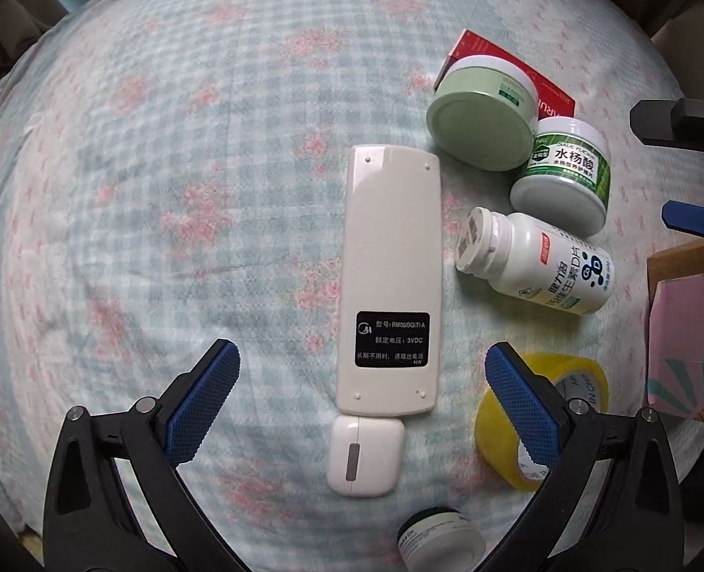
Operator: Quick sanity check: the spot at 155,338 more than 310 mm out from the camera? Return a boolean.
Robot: false
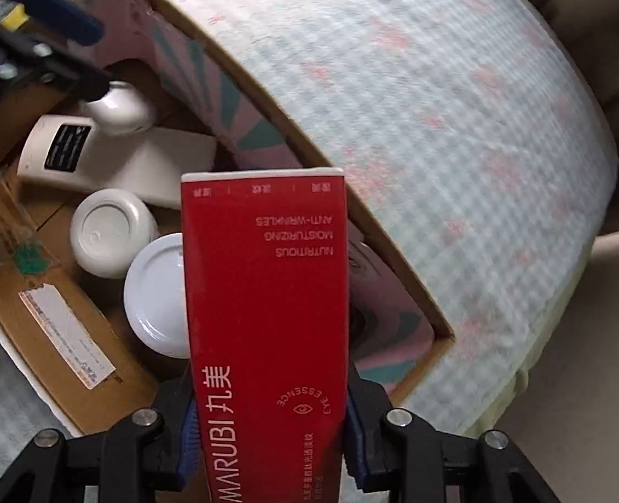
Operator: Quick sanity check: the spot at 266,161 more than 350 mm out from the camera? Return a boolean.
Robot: false
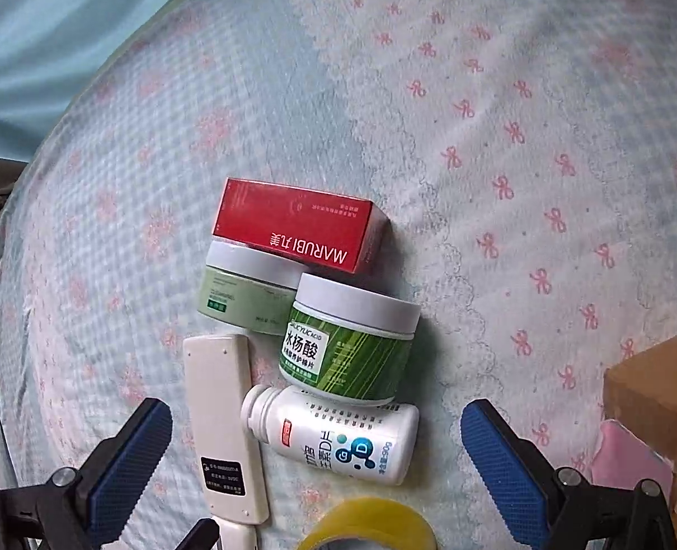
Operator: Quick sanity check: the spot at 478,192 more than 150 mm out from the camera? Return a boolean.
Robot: true
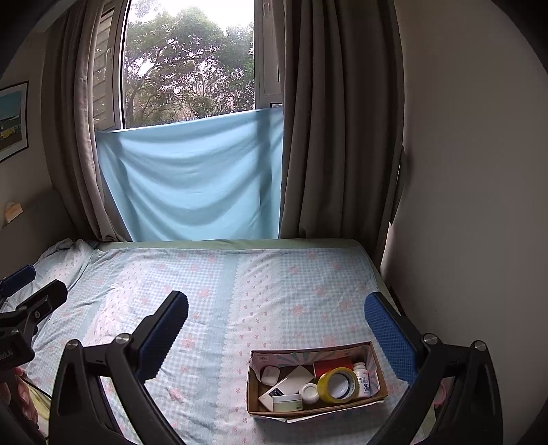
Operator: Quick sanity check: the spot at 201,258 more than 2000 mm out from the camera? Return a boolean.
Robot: false
